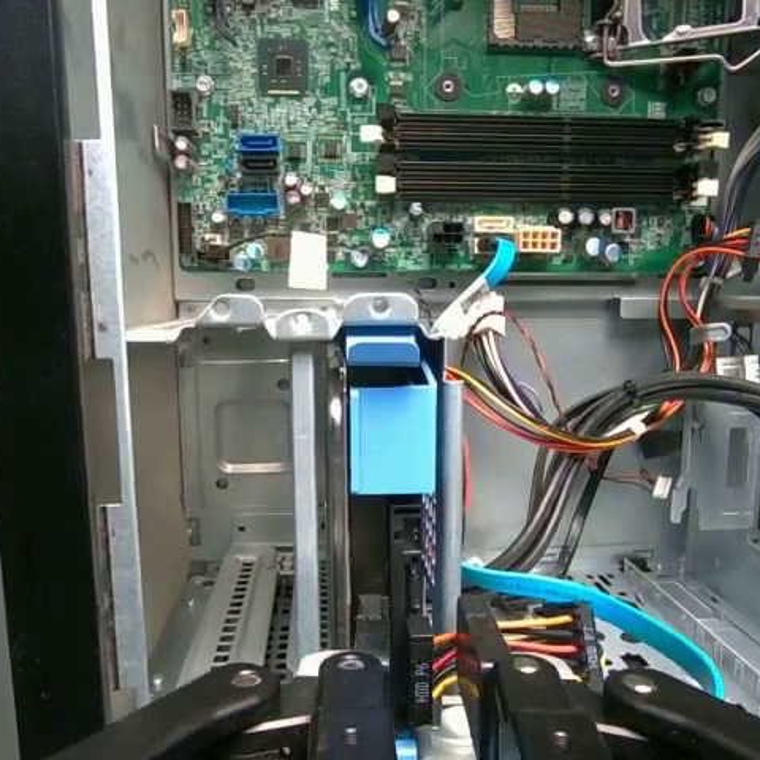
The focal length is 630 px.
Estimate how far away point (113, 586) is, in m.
0.139
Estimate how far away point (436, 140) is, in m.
0.273
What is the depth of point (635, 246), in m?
0.292
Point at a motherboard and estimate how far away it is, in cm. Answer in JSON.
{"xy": [406, 133], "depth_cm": 27.1}
